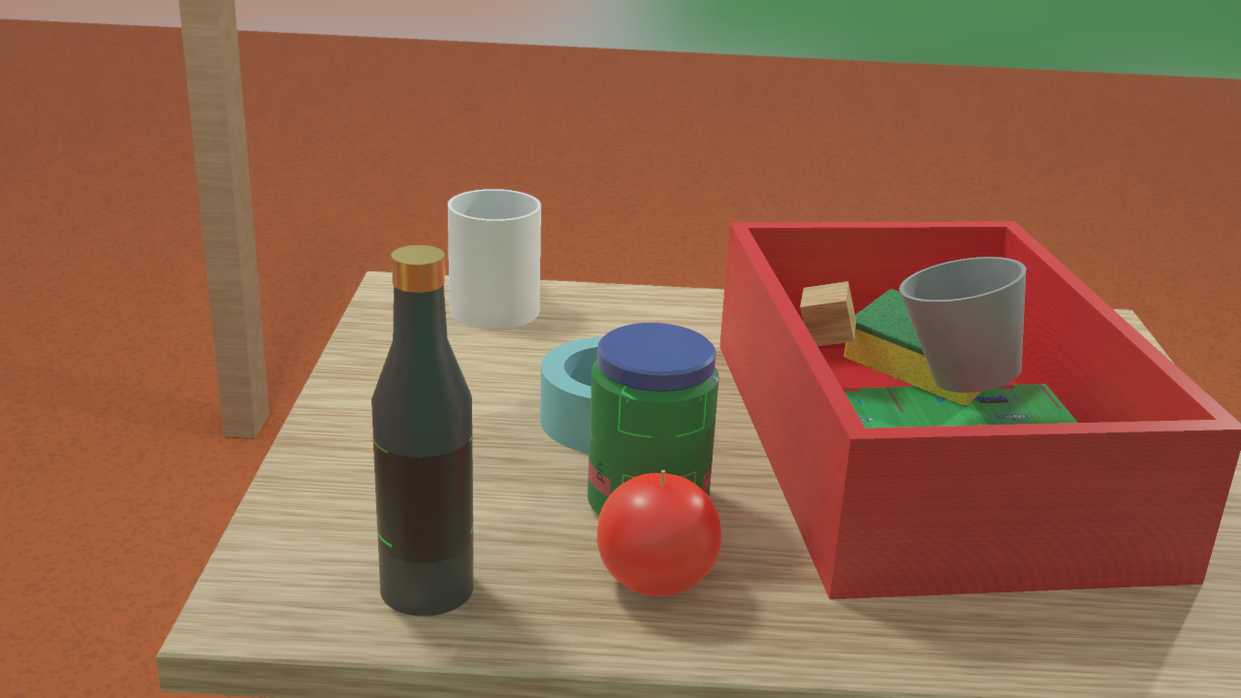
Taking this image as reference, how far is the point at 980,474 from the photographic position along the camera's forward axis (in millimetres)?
828

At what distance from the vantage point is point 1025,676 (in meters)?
0.795

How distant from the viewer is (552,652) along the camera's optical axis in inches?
31.37

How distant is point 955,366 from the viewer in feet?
3.080

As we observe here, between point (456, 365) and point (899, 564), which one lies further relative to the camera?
point (899, 564)

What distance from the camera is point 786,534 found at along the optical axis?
36.36 inches

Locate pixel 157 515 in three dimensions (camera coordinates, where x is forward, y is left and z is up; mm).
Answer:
(2192, 771, -277)

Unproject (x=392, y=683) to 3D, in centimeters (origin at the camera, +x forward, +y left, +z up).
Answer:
(78.4, 13.6, -20.0)

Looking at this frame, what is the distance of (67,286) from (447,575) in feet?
8.224

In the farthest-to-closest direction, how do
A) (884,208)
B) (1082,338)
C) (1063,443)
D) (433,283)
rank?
(884,208) → (1082,338) → (1063,443) → (433,283)

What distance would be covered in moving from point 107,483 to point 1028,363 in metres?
1.702

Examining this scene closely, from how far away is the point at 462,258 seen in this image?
1.189m

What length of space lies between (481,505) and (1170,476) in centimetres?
46.4

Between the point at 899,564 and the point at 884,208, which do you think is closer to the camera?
the point at 899,564

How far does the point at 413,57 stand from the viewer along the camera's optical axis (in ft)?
16.825

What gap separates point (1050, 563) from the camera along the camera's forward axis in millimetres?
866

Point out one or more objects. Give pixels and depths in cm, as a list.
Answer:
- bottle (423,449): 77.2 cm
- cube (829,313): 101.0 cm

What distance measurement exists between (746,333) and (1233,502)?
0.392m
